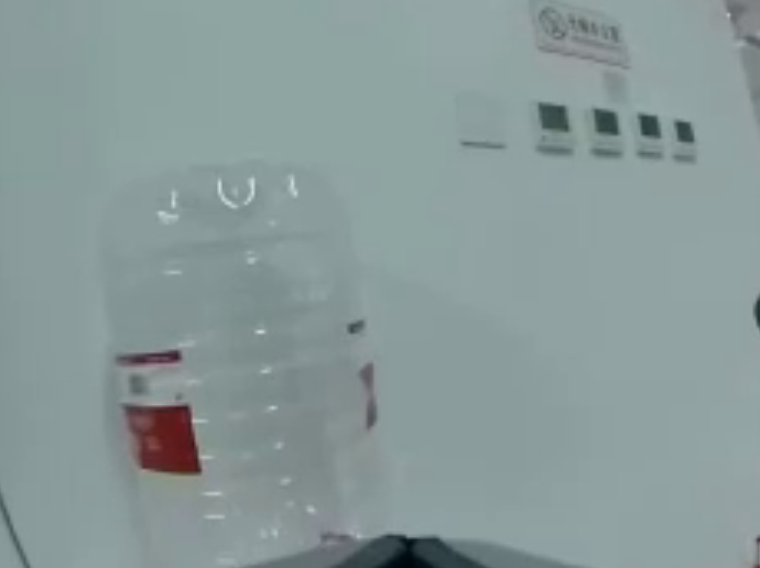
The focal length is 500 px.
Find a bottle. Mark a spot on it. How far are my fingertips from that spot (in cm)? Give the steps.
Where the fingertips would meet: pixel (422, 529), depth ≈ 11.0 cm
Bottle: pixel (246, 368), depth ≈ 38.3 cm
Ahead = object depth - fingertip depth = 38.3 - 11.0 = 27.3 cm
Right of the fingertips ≈ -12.0 cm
Down from the fingertips ≈ 0.0 cm
Straight-line distance = sqrt(ahead^2 + right^2 + down^2) = sqrt(27.3^2 + (-12.0)^2 + 0.0^2) = 29.8 cm
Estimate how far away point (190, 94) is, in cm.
60.0
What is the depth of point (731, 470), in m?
1.022
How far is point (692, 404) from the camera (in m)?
0.962
